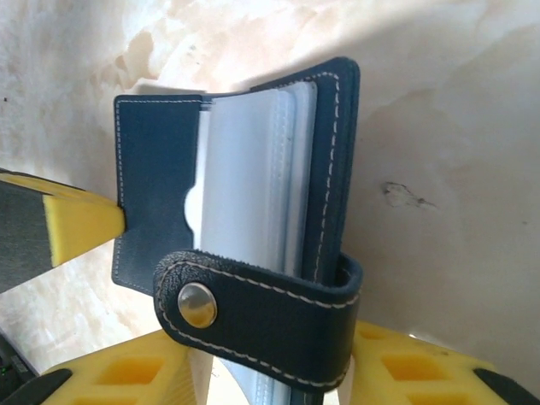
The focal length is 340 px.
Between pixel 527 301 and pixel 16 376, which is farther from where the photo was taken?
pixel 16 376

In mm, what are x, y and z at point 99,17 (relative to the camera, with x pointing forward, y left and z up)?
(207, 105, 114)

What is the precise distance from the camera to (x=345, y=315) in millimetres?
62

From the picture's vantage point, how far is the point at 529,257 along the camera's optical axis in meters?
0.081

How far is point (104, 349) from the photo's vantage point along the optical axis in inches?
2.80

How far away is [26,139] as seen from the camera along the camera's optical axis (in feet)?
1.032

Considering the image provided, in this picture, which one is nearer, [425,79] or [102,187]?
[425,79]

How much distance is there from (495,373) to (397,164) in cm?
5.8

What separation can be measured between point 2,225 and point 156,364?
0.436 ft

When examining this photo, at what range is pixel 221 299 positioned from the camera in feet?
0.213

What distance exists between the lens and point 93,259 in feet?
0.788

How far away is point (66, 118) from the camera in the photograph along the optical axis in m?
0.251

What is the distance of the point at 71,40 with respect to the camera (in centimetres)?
23.5

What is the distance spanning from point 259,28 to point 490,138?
90mm

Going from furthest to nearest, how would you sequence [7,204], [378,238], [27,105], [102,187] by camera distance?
1. [27,105]
2. [102,187]
3. [7,204]
4. [378,238]

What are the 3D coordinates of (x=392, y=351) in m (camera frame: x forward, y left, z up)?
(0.070, -0.026, -0.032)

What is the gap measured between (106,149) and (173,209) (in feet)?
0.278

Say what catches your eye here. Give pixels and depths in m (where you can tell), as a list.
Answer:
- card holder [158,178]: 0.167 m
- sleeves [249,161]
